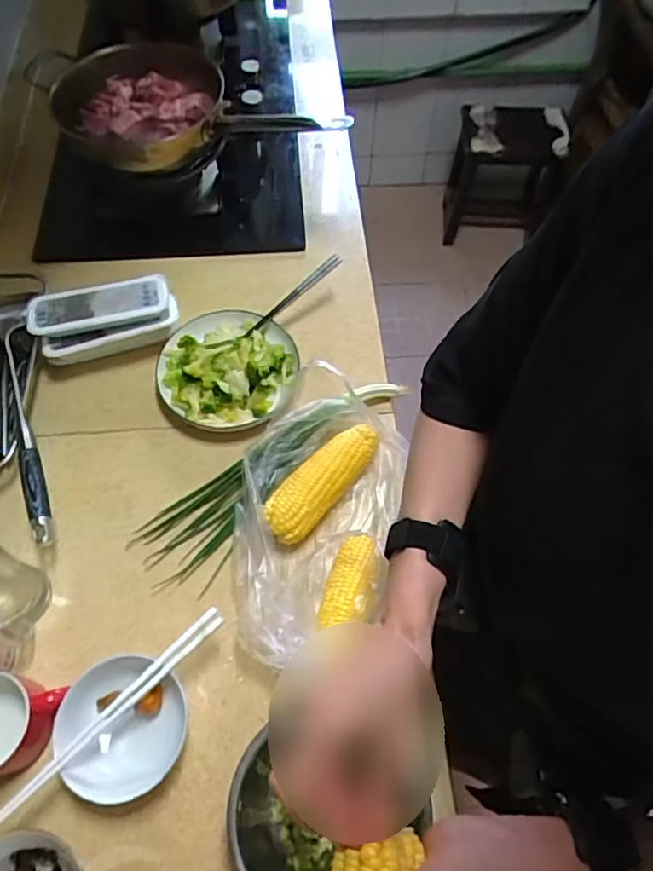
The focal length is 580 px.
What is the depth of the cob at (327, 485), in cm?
68.4
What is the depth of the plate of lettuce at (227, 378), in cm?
76.0
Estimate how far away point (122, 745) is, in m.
0.533
